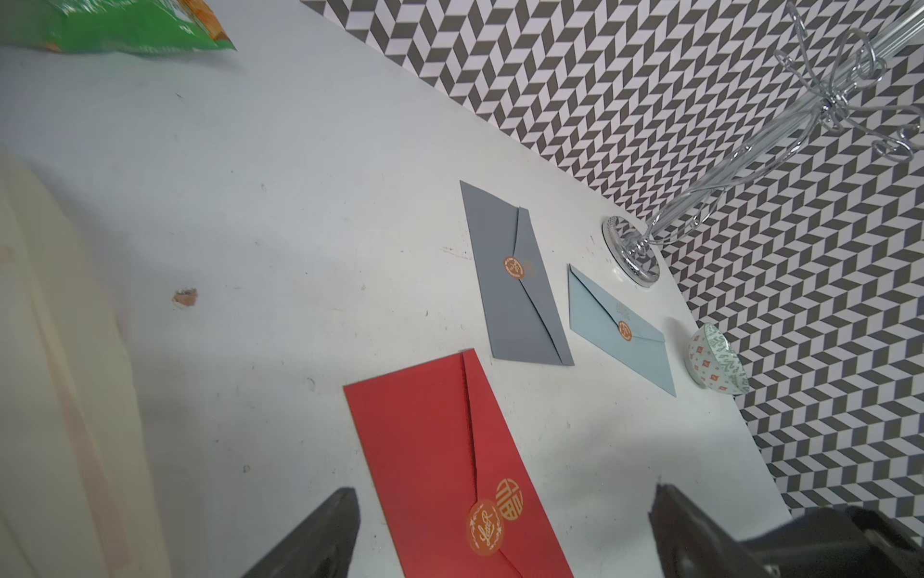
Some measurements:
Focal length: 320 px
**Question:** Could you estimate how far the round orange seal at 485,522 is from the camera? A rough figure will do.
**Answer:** around 23 cm

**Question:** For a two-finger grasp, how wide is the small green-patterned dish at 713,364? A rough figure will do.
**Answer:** around 8 cm

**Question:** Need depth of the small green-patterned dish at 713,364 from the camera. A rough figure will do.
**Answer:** around 50 cm

